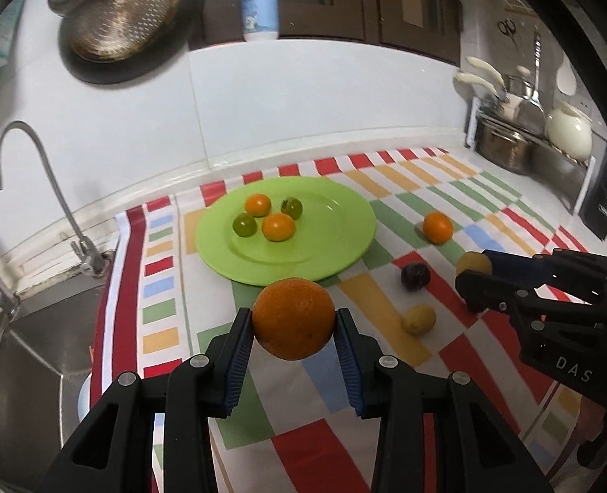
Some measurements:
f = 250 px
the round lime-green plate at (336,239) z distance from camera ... 0.281 m
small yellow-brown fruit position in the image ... (473,262)
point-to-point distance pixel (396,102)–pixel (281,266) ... 0.453 m
